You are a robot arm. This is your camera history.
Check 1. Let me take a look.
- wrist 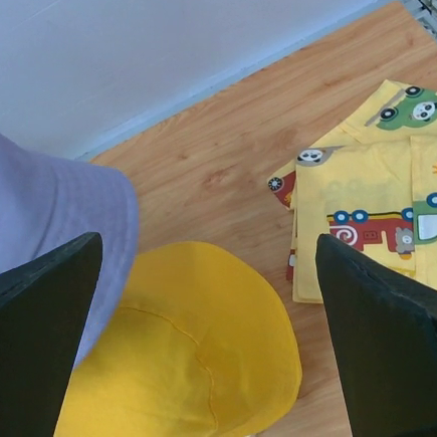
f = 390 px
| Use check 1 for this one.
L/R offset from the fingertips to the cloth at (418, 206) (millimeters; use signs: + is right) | 227 |
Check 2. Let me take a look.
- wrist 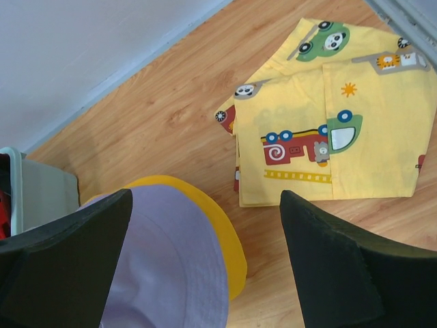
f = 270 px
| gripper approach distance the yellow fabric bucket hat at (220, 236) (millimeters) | 52 |
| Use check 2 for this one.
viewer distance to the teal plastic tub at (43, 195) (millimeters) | 465 |
